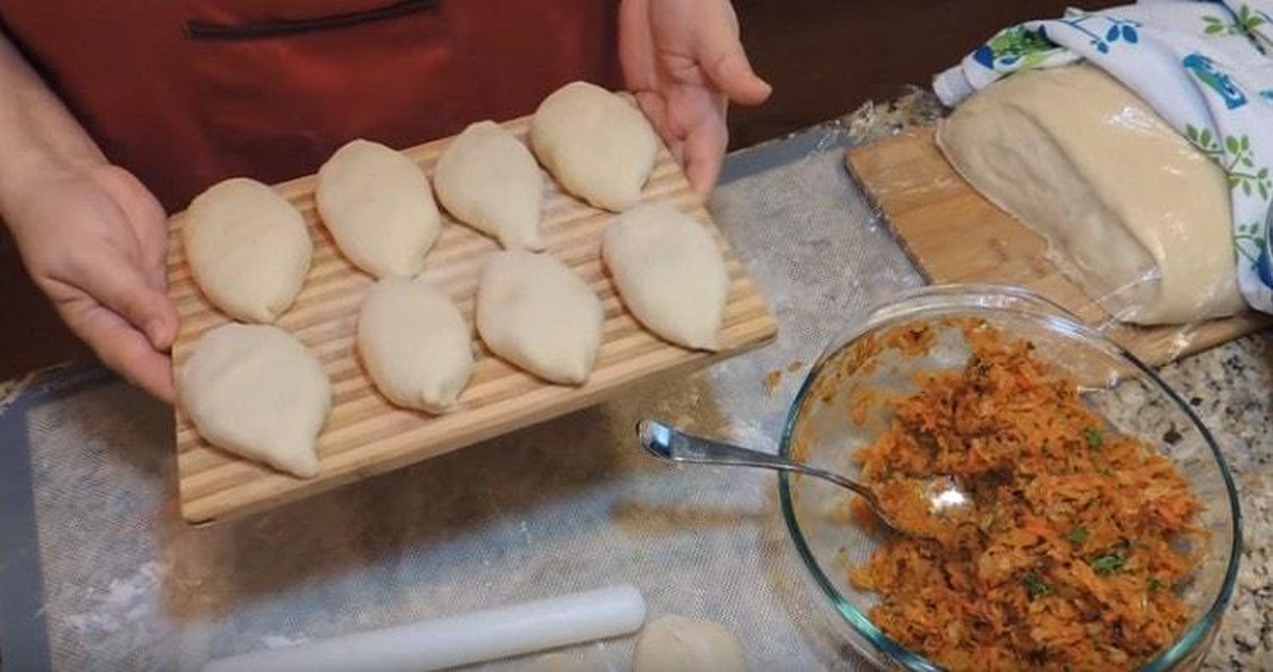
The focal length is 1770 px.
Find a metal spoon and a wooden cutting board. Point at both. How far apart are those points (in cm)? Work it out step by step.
Metal spoon: at (745, 457), depth ~ 83.2 cm
Wooden cutting board: at (489, 387), depth ~ 80.6 cm
Gap across the image ~ 12.3 cm
Depth gap = 83.2 - 80.6 = 2.6 cm
Distance = sqrt(gap across the image**2 + depth gap**2) = sqrt(12.3**2 + 2.6**2) = 12.6 cm
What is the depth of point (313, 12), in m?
0.906
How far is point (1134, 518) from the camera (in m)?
0.835
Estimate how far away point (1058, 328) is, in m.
0.914
